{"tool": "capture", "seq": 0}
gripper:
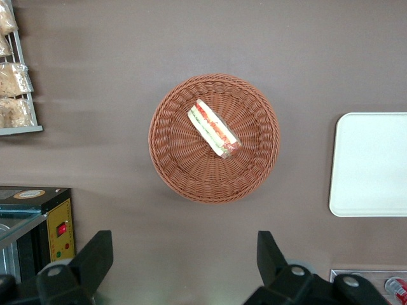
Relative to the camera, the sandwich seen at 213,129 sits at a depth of 0.50m.
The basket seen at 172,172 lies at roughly 0.59m from the camera.
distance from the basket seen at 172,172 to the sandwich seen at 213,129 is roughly 0.16m
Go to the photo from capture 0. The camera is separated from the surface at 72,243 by 0.64m.
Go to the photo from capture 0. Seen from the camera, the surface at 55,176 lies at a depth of 0.63m.
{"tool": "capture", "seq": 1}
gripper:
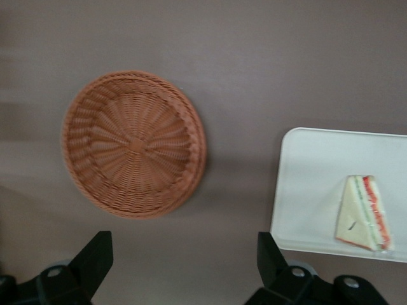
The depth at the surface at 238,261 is 0.56m.
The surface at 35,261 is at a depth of 0.62m.
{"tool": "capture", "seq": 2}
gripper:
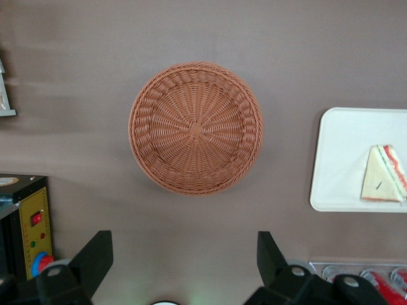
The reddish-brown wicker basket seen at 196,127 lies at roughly 0.58m from the camera.
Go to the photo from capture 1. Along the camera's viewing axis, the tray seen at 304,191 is 0.52m out.
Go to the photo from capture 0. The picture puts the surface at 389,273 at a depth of 0.67m.
